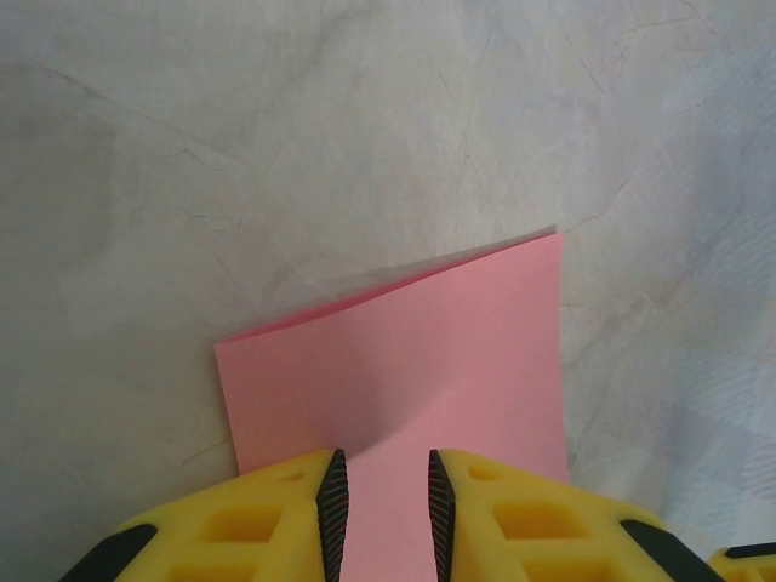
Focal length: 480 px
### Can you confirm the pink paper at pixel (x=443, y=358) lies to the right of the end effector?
Yes

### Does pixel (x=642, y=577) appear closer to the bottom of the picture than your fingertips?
Yes

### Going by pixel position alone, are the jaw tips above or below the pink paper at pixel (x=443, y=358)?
Below

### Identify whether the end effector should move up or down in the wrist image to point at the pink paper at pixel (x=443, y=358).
Up

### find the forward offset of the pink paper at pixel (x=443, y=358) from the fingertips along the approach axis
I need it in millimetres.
About 21 millimetres

